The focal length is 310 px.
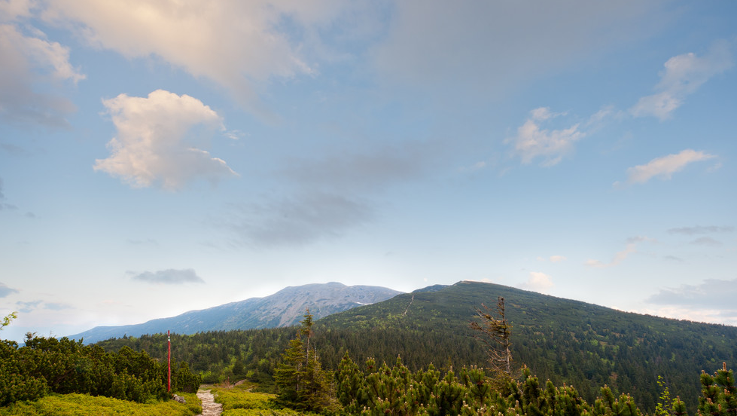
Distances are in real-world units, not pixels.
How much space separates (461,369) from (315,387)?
17977mm

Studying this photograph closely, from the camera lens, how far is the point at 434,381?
10.3 m

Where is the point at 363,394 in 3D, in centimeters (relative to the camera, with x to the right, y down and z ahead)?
(-5, 756, 1180)

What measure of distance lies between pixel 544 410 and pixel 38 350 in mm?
26602

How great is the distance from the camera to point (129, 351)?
28012 millimetres

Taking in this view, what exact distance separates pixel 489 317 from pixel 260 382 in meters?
78.9

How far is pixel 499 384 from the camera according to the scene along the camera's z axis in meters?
14.9

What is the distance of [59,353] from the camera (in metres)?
19.2

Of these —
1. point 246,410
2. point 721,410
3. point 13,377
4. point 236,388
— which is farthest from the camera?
point 236,388

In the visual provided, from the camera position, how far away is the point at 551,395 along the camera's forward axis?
8.16 metres

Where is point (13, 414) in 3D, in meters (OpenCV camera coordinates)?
(-13.32, 8.09, 12.87)

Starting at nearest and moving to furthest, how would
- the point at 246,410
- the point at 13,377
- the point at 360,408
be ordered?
the point at 360,408 < the point at 13,377 < the point at 246,410

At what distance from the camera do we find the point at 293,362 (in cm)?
2732

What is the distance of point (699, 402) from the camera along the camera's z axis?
461 cm

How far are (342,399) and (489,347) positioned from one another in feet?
42.0

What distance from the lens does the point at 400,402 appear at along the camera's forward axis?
27.7ft

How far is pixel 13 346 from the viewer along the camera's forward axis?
59.7 feet

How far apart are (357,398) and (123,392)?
17.5 metres

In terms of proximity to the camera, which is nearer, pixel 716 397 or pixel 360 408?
pixel 716 397

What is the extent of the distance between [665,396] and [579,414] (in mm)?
7941

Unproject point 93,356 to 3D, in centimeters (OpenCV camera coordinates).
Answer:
(-1784, 1025, 2205)

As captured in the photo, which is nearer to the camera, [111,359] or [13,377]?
[13,377]

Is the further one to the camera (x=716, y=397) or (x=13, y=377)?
(x=13, y=377)
